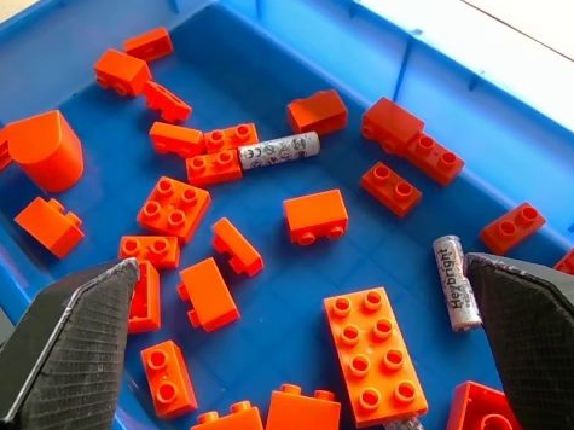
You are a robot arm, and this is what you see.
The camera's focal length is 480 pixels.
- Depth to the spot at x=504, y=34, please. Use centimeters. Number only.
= 31.4
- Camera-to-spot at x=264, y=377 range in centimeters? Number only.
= 20.9
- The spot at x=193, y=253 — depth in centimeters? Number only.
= 24.2
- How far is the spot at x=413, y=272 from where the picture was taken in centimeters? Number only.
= 23.1
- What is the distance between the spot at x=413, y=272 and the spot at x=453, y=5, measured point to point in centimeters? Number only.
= 20.0
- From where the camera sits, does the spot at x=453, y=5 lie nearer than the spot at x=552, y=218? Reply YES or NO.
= NO
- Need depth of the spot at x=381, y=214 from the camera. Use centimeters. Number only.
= 24.8
